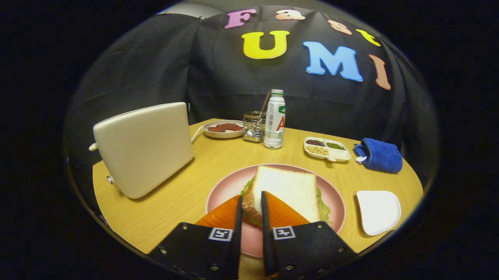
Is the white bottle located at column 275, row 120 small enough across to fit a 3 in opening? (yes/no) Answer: Yes.
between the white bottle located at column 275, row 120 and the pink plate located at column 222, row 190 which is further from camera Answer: The white bottle.
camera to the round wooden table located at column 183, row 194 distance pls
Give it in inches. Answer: Approximately 7.6 in.
